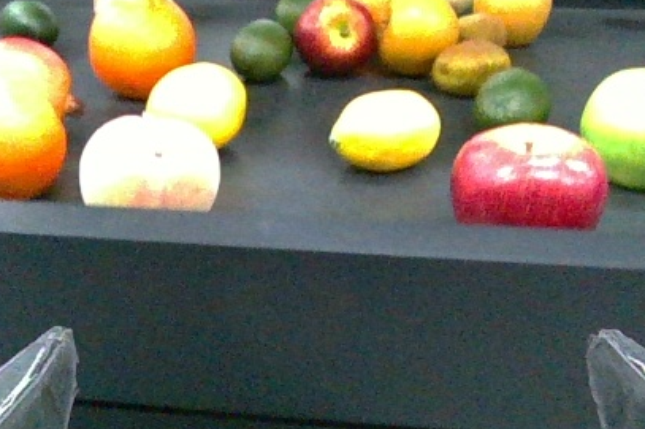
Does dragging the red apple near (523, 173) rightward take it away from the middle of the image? yes
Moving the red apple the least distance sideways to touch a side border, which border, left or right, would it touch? right
